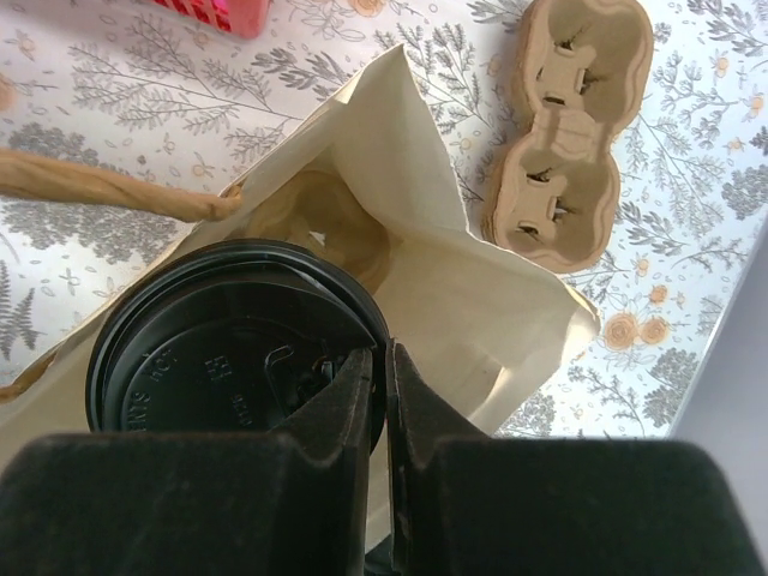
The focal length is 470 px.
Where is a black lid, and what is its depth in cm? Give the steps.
Location: (241, 329)
Edge pixels: (102, 331), (385, 344)
Size in pixels = sqrt((385 - 102)^2 + (344 - 331)^2) = 283 px
Real size ≈ 7.8 cm
Distance from the camera = focal length * real size / size in pixels = 470 * 7.8 / 283 = 13.0 cm
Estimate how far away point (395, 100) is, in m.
0.14
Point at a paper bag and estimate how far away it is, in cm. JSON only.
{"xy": [486, 323], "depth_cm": 18.6}
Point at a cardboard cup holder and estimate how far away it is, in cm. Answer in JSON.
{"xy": [582, 69], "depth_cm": 39.2}
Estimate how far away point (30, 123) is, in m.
0.34
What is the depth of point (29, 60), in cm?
32.9
